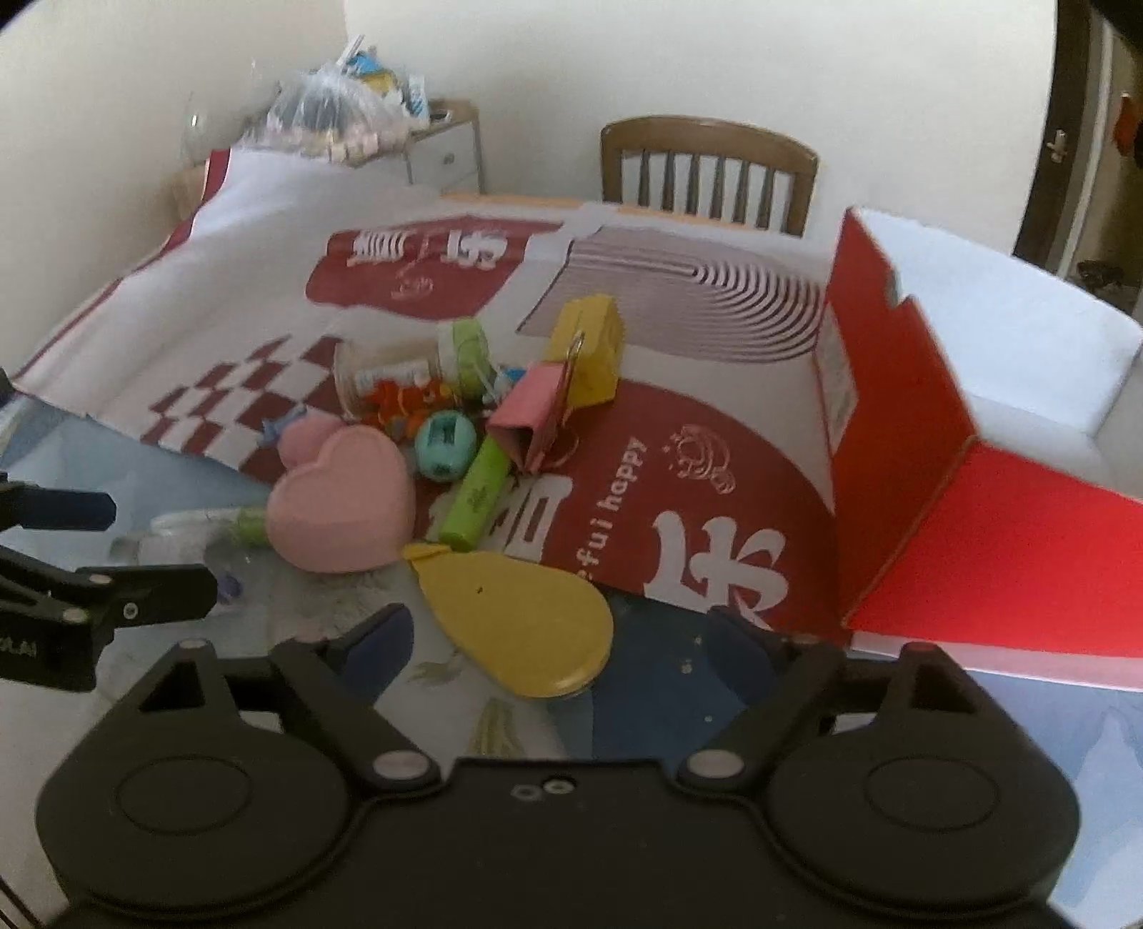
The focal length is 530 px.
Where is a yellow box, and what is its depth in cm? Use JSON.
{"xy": [593, 317], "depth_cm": 28.7}
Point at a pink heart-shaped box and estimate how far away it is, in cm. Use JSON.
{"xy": [339, 514], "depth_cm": 20.9}
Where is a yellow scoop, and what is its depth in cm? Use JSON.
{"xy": [537, 627], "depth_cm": 18.7}
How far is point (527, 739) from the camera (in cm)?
17.3
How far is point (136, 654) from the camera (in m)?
0.186
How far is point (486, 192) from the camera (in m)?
1.180
